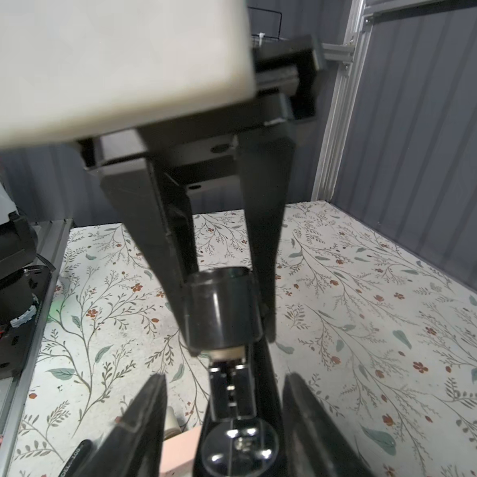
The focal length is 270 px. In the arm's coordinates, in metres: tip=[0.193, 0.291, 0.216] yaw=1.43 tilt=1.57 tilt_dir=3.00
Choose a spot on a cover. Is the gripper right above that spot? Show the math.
Cover: at (221, 308)
Spot straight below the gripper: (222, 388)
Offset right in the picture: about -0.003 m
Offset up in the picture: about 0.009 m
Picture right, in the arm's axes = (cos(yaw), sin(yaw)) = (cos(1.43), sin(1.43)) = (0.140, 0.990)
Picture up, in the arm's axes = (-sin(yaw), cos(yaw)) = (-0.990, 0.140)
Move = offset right * picture right + offset up * picture up = -0.003 * (0.140, 0.990) + 0.009 * (-0.990, 0.140) = (-0.009, -0.002) m
Target = tip + move = (0.193, 0.291) + (-0.009, -0.002) = (0.184, 0.289) m
Distance to move = sqrt((-0.009)^2 + (-0.002)^2) = 0.009 m
Lined up (within 0.02 m)? 0.009 < 0.02, so yes
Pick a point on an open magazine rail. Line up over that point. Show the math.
Open magazine rail: at (230, 391)
Spot straight below the gripper: (222, 388)
Offset right in the picture: about 0.001 m
Offset up in the picture: about -0.008 m
Picture right, in the arm's axes = (cos(yaw), sin(yaw)) = (cos(1.43), sin(1.43)) = (0.140, 0.990)
Picture up, in the arm's axes = (-sin(yaw), cos(yaw)) = (-0.990, 0.140)
Move = offset right * picture right + offset up * picture up = 0.001 * (0.140, 0.990) + (-0.008) * (-0.990, 0.140) = (0.008, 0.000) m
Target = tip + move = (0.193, 0.291) + (0.008, 0.000) = (0.201, 0.291) m
Distance to move = sqrt(0.008^2 + 0.000^2) = 0.008 m
Already lined up (within 0.02 m)? 0.008 < 0.02, so yes
